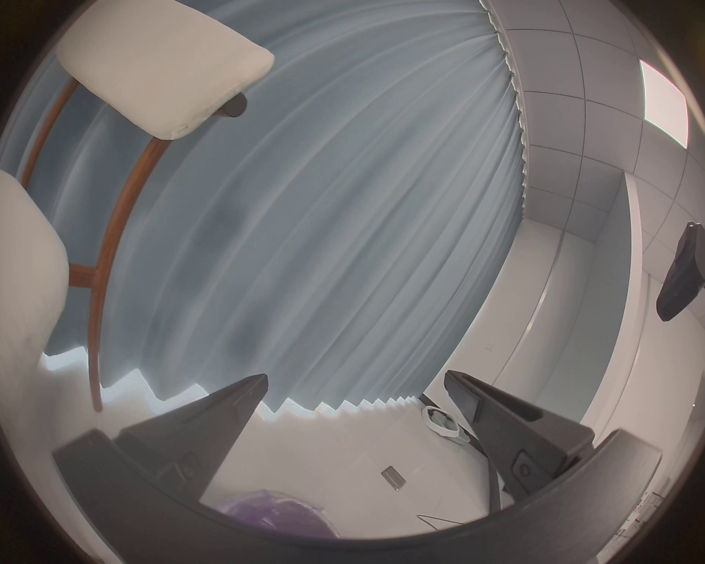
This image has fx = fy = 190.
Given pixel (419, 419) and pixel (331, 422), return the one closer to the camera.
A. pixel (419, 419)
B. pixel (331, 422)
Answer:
B
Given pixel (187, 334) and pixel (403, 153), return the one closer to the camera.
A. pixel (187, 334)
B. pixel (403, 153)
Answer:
A
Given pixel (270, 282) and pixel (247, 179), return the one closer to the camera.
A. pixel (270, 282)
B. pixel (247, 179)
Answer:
B
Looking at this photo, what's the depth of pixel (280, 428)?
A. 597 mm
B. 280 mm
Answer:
A
